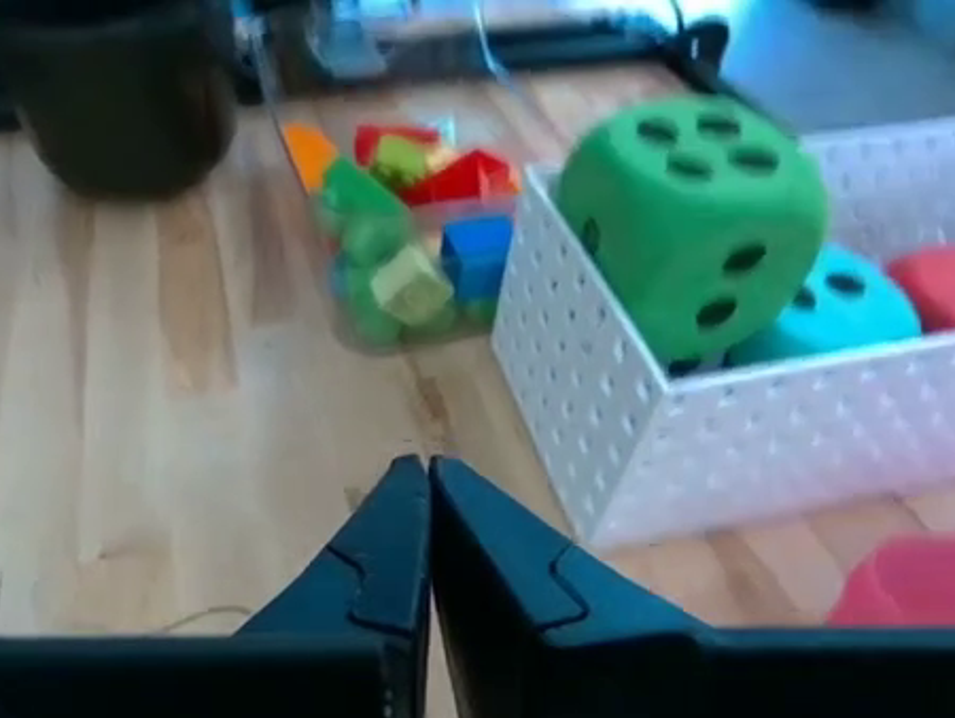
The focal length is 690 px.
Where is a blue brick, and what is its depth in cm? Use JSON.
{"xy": [474, 251], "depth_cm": 38.1}
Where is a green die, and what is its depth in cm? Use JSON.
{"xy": [690, 190], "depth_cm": 24.3}
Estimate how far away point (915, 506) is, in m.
0.348
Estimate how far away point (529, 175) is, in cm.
32.5
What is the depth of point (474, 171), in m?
0.457
